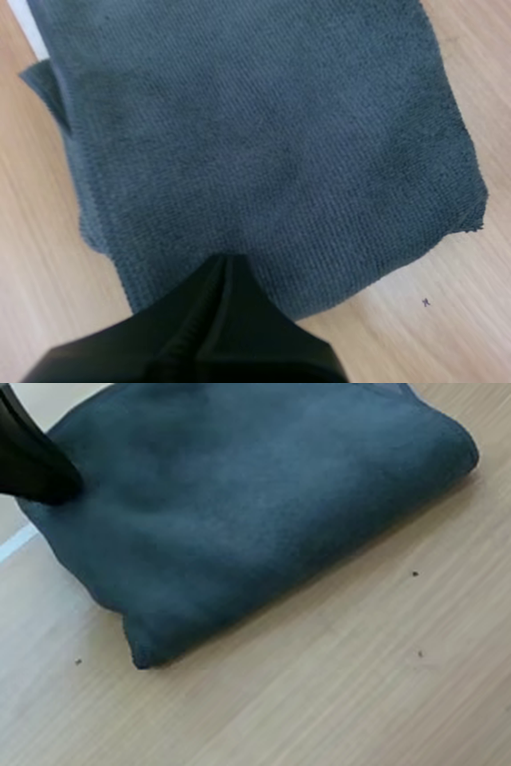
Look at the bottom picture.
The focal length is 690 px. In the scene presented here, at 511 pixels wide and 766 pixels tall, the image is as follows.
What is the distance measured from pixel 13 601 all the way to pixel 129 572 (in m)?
0.099

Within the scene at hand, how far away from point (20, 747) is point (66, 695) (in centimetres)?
3.5

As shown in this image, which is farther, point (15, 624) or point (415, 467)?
point (15, 624)

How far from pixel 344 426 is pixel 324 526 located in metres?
0.069

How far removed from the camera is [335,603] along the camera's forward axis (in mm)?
368

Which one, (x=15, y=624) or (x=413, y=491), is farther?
(x=15, y=624)

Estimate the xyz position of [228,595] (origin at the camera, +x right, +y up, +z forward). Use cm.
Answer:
(-1.3, -1.1, 35.4)

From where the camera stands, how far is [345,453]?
37.8 centimetres

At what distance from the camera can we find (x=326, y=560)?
0.364 meters

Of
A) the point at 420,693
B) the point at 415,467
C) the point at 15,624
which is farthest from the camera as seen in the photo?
the point at 15,624

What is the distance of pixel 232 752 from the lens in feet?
1.085

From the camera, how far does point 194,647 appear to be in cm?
37.0

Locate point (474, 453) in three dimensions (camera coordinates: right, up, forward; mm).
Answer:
(118, 65, 372)

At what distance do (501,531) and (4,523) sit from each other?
1.003 feet

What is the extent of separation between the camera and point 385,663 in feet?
1.118

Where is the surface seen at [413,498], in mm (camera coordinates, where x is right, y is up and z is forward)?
(85, 41, 370)

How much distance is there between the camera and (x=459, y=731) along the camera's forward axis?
0.311 meters

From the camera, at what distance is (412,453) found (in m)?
0.368

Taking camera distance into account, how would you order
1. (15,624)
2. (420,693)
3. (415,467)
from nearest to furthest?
(420,693) → (415,467) → (15,624)

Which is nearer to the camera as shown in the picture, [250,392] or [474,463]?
[474,463]

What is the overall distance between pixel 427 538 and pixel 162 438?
0.161 metres

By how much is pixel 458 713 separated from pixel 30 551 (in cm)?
27.4

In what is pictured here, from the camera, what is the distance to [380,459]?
36.9 cm
